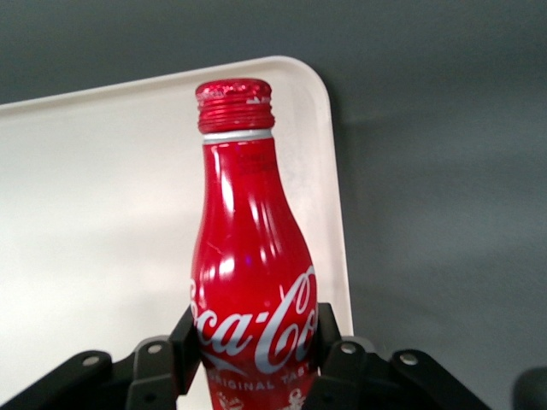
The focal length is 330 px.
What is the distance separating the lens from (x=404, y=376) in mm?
94

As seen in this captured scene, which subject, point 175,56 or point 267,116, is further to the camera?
point 175,56

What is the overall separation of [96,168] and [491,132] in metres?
0.28

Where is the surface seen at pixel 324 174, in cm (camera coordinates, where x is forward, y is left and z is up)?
(22.8, -3.2, 2.1)

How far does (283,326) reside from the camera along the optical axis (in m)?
0.11

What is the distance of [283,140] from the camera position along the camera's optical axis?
231 mm

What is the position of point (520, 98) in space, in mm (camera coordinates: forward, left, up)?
(209, -156, 69)

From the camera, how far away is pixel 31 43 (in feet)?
0.82

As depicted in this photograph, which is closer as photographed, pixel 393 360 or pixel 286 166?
pixel 393 360

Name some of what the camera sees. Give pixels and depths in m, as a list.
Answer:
- tray [94, 196]: 0.255 m
- bottle [249, 265]: 0.108 m

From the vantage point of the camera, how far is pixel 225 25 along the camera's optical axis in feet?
0.75

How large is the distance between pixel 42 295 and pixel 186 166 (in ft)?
0.55

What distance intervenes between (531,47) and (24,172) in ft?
1.23

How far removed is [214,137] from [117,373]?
81 mm

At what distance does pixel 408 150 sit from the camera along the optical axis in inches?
8.75

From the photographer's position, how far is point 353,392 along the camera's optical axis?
0.08 metres

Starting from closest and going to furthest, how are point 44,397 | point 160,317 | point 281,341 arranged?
1. point 44,397
2. point 281,341
3. point 160,317

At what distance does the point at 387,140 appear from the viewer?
0.733 ft
